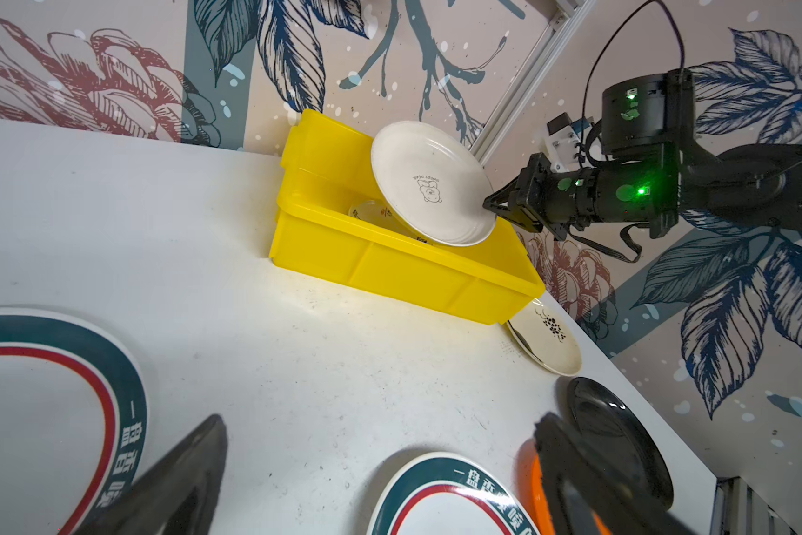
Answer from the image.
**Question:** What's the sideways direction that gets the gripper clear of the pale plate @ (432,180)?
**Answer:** left

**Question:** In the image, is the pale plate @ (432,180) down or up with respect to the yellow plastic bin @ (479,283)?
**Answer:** up

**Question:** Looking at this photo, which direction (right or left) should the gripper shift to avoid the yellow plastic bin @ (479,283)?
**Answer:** left

